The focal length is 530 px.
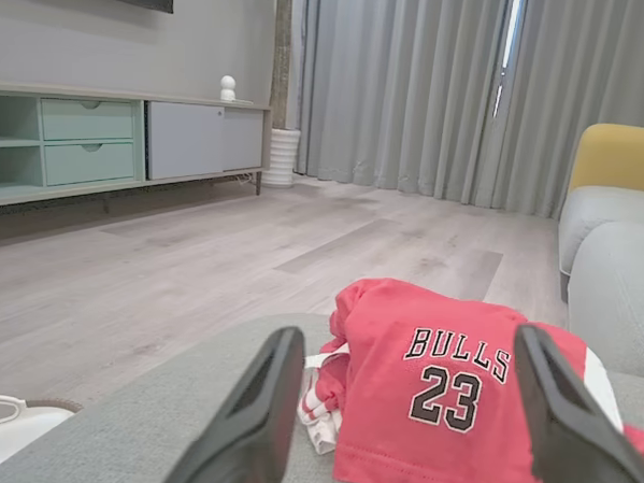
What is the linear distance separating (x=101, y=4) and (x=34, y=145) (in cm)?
88.0

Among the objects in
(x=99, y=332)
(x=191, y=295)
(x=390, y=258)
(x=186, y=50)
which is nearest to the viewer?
(x=99, y=332)

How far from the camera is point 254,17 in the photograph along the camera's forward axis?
11.263ft

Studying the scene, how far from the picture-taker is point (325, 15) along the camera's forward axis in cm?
395.6

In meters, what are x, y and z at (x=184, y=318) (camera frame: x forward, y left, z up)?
(1.424, 0.354, -0.206)

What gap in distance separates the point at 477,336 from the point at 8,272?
5.533 feet

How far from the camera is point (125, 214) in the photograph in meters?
2.46

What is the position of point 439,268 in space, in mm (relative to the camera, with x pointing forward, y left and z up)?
(2056, -464, -106)

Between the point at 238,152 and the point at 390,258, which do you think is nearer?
the point at 390,258

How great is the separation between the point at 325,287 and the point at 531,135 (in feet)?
7.98

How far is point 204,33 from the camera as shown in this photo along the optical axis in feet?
10.02

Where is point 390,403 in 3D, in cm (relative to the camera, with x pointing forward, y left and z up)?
(27.5, -3.7, -8.8)

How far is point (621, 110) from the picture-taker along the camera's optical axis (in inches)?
127.77

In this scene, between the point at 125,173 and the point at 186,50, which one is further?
the point at 186,50

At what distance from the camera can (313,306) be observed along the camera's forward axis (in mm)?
1576

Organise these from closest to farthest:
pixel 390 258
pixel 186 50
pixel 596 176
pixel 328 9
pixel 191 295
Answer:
pixel 191 295, pixel 390 258, pixel 596 176, pixel 186 50, pixel 328 9

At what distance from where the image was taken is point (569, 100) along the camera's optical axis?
3.38m

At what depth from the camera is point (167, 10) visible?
2.69m

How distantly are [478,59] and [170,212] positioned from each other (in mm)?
2301

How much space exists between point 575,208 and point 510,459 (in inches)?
82.08

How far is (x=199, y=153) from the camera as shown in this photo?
262.3 cm

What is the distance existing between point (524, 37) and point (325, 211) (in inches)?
71.93

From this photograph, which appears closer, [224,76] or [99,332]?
[99,332]
